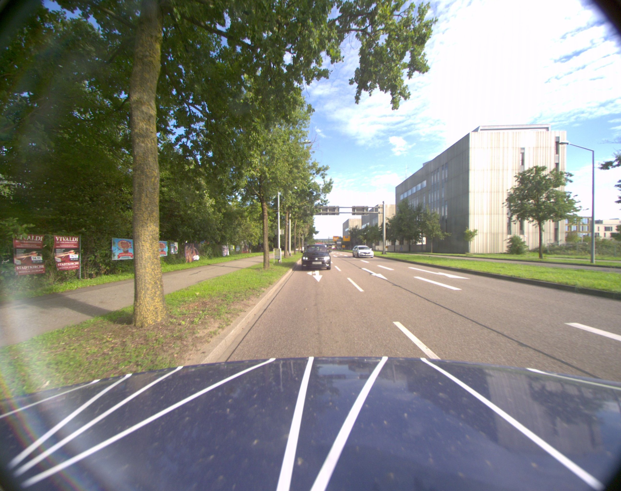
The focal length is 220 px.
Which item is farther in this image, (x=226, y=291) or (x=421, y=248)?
(x=421, y=248)

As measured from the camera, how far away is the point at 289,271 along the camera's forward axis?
43.1 feet

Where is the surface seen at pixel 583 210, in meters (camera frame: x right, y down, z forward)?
(25.44, -3.45, 20.37)

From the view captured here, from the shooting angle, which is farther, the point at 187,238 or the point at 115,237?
the point at 187,238

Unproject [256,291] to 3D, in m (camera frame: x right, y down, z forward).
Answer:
(-1.84, 1.45, 7.25)

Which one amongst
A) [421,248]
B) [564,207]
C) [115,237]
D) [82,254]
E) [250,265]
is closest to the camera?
[82,254]

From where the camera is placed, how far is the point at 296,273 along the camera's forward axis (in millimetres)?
13356

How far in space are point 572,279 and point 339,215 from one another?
2236cm

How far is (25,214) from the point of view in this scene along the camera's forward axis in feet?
31.3

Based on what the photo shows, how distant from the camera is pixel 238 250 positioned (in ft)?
135

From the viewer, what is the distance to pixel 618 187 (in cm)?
1673

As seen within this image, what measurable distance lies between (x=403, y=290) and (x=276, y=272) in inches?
268

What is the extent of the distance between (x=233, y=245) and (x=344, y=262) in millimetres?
24828

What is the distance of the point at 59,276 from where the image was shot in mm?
7309

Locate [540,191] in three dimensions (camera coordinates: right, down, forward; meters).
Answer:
(22.14, -5.43, 21.13)

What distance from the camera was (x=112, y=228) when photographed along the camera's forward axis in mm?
9413

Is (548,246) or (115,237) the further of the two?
(548,246)

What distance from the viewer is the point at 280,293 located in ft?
25.8

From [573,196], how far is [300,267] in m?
27.5

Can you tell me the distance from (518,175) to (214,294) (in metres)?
31.1

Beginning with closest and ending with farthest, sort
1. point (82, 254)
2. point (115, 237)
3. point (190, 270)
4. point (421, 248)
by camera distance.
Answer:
point (82, 254), point (115, 237), point (190, 270), point (421, 248)

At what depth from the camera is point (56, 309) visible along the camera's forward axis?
5404 millimetres

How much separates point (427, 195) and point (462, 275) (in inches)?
2140
